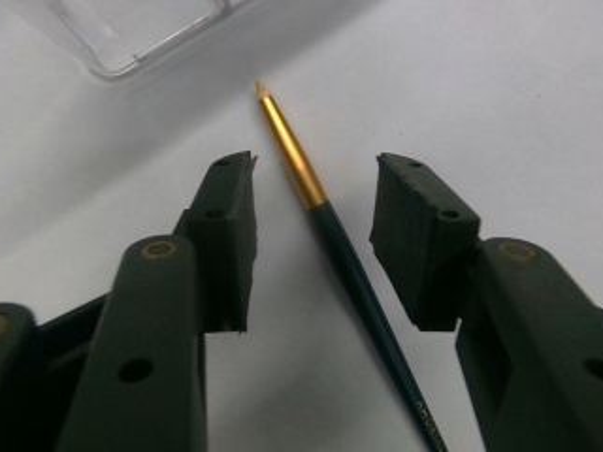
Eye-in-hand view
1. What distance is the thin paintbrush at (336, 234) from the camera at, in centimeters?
Around 12.6 centimeters.
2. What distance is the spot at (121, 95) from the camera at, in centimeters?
Around 11.9 centimeters.
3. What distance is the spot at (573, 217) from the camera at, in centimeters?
Around 13.9 centimeters.
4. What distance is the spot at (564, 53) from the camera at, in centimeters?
Around 13.3 centimeters.
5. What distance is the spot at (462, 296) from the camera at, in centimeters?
Around 8.2 centimeters.
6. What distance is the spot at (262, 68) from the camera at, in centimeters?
Around 12.3 centimeters.
